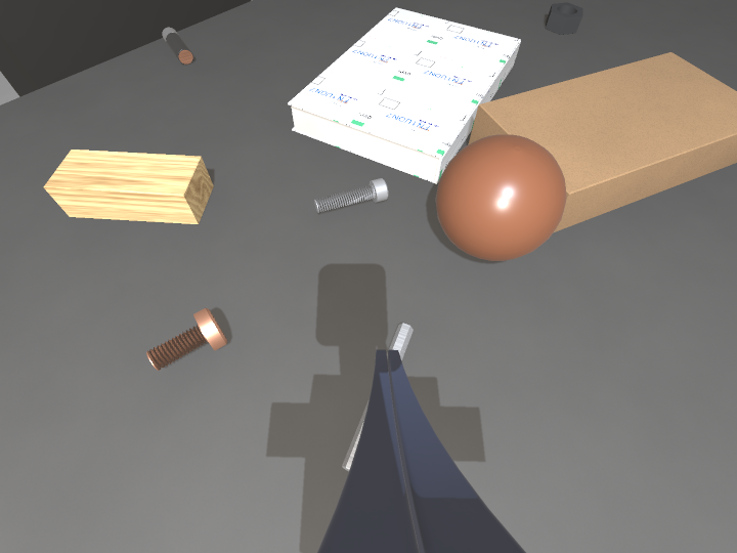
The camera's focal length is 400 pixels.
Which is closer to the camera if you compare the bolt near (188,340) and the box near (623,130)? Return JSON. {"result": "bolt"}
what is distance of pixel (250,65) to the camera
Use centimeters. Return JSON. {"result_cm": 38.9}
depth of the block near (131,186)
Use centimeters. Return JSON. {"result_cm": 25.4}
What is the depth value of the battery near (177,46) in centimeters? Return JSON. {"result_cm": 37.9}
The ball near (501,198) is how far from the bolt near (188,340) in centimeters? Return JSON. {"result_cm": 17.7}
